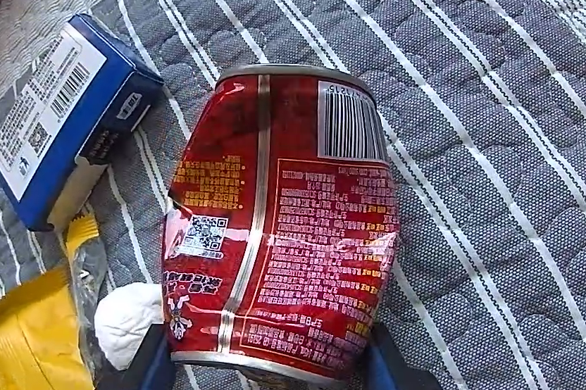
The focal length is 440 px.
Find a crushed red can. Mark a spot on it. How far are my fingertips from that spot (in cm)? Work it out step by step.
Where the fingertips would meet: at (271, 342), depth ≈ 12.9 cm
Crushed red can: at (284, 222), depth ≈ 10.3 cm
Ahead = object depth − fingertip depth = 10.3 − 12.9 = -2.6 cm
Right of the fingertips ≈ 0.3 cm
Down from the fingertips ≈ -3.7 cm
Straight-line distance = √(ahead² + right² + down²) = √((-2.6)² + 0.3² + (-3.7)²) = 4.5 cm
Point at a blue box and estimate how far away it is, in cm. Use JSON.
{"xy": [73, 123], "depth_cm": 17.0}
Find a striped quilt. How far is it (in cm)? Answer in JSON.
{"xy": [549, 165], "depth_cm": 11.6}
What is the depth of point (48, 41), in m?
0.219
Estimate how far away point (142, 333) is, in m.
0.150
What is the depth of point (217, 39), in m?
0.175
